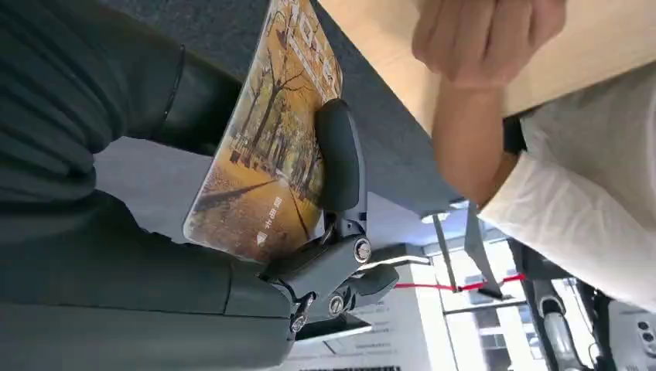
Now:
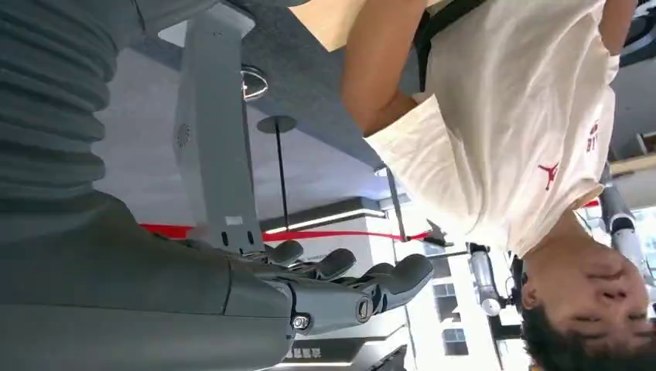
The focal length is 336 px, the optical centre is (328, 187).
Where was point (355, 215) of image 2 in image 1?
[399, 262]
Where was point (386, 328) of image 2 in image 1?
out of view
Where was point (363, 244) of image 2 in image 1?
[410, 293]
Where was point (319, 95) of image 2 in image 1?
[371, 149]
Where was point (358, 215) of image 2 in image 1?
[403, 262]
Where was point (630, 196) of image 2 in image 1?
out of view
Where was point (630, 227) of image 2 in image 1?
out of view
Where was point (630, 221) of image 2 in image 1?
out of view
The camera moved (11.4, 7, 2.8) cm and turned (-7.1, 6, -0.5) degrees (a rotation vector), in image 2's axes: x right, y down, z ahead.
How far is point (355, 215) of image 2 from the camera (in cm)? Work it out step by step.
In image 1: (399, 262)
Lens distortion: small
Corrected for the turn = (399, 262) rotated by (7.1, -6, 0.5) degrees = (361, 219)
Disparity in x = 361 - 355 = 6 px, too small to triangulate
Estimated depth ≈ 529.1 cm
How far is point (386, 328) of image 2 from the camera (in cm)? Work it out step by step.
In image 1: out of view, so can't triangulate
Estimated depth ≈ 505.6 cm
